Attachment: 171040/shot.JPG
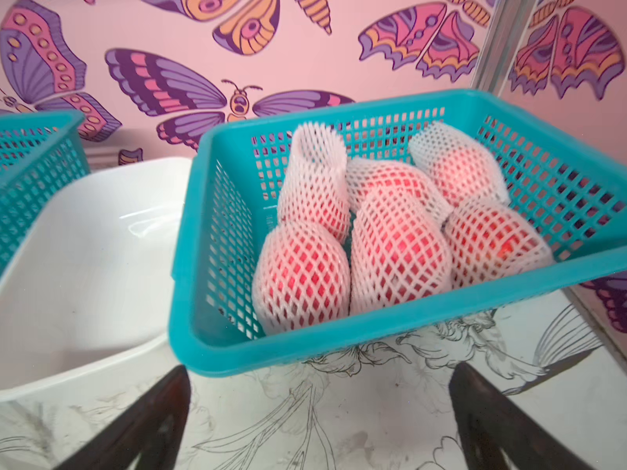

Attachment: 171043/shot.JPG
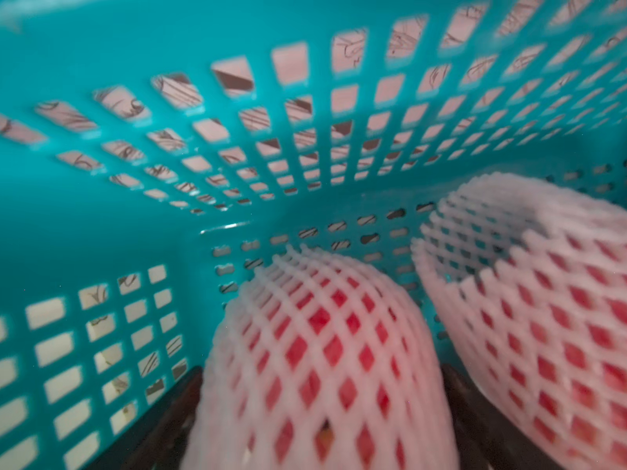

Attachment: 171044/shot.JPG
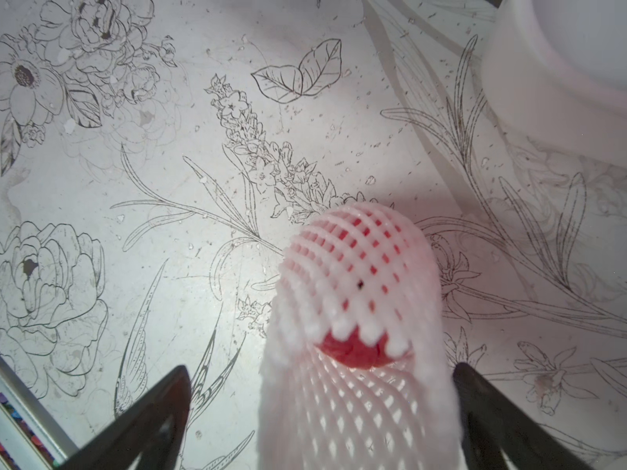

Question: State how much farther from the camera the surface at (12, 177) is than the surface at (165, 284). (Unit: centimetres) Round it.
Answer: 3 cm

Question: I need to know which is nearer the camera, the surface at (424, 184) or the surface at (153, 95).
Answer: the surface at (424, 184)

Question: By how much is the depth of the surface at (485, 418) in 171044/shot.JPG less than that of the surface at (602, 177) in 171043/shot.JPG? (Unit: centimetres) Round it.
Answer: 5 cm

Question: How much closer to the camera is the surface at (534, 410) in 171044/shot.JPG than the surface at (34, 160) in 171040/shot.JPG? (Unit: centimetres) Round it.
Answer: 12 cm

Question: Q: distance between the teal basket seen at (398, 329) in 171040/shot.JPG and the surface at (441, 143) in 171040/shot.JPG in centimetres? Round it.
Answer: 25 cm

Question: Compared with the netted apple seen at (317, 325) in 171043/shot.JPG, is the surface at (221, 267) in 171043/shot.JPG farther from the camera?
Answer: yep

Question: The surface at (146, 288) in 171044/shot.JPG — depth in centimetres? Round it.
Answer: 20 cm

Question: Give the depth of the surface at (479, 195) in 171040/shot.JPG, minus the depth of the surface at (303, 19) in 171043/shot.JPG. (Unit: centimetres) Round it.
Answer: 23 cm

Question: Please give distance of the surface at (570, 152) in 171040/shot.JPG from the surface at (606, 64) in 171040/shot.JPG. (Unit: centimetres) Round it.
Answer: 11 cm

